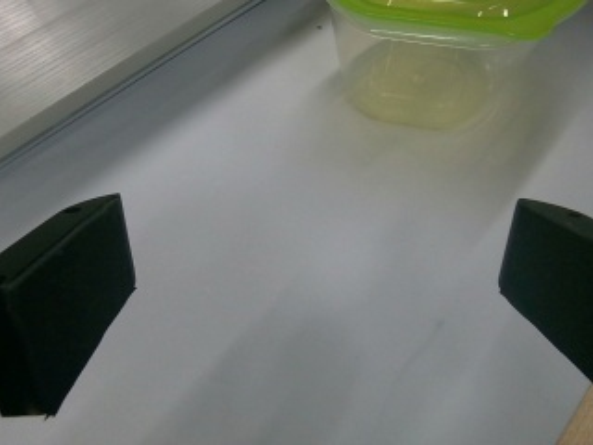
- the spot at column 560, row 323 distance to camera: 0.080 meters
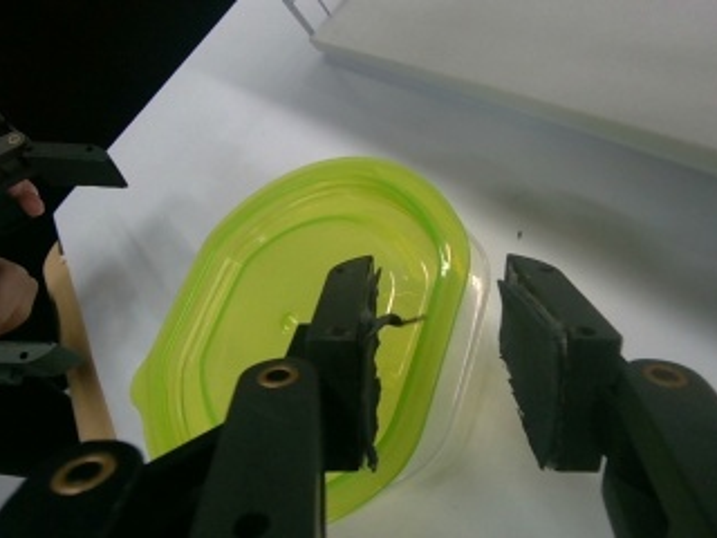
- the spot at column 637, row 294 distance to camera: 0.142 meters
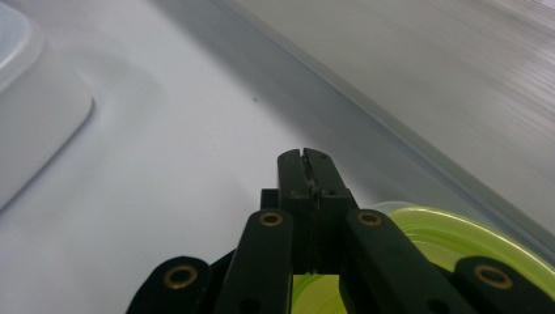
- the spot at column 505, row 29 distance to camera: 0.194 meters
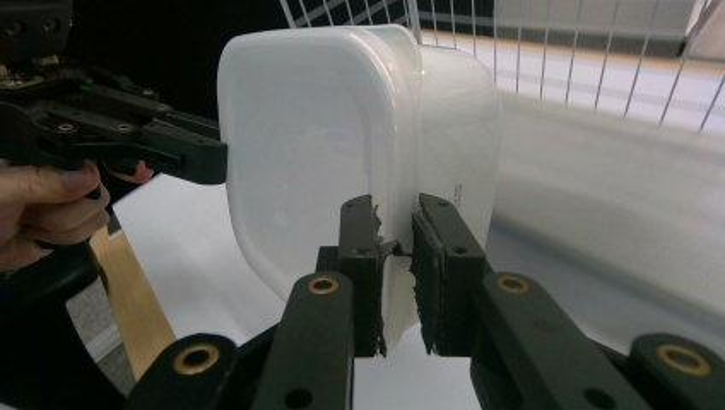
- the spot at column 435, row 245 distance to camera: 0.082 meters
